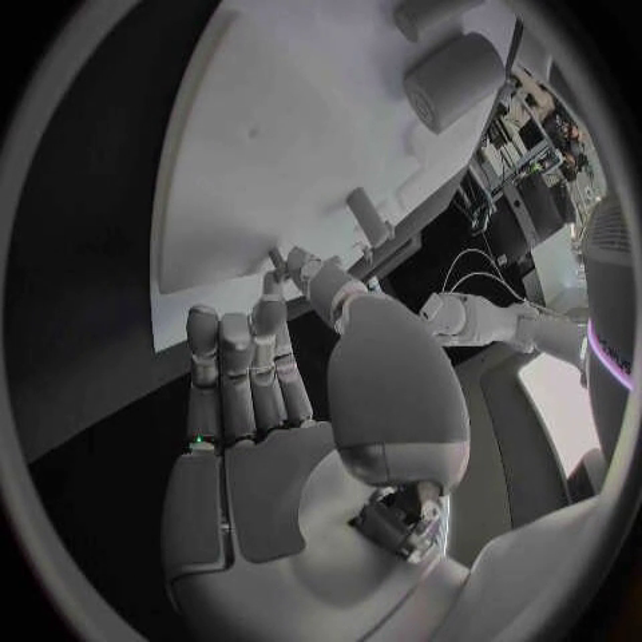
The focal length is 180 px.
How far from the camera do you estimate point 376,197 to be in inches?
6.56

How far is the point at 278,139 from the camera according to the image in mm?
58

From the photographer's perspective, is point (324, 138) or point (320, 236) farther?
point (320, 236)

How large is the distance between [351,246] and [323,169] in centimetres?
19.6

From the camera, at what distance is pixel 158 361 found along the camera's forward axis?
18.3 cm

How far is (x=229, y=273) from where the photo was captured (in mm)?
116

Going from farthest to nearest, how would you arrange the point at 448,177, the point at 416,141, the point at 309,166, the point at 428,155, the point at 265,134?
the point at 448,177 > the point at 428,155 > the point at 416,141 > the point at 309,166 > the point at 265,134

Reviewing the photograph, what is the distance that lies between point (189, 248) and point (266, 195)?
0.144ft

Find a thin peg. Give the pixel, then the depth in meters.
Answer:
(368, 213), 0.120 meters

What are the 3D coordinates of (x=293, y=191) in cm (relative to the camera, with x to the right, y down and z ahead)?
(-1.2, -5.7, 9.0)

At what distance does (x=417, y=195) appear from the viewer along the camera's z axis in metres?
0.231

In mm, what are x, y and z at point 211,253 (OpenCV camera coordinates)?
(-57, -30, 88)

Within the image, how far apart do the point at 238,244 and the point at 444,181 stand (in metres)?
0.359

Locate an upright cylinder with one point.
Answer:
(456,74)

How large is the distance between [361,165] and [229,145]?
0.091 metres

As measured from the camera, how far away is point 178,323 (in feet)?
0.447

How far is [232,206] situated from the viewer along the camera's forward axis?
0.237 feet

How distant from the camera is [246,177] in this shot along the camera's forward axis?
0.064m

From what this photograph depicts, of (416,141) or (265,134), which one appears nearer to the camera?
(265,134)
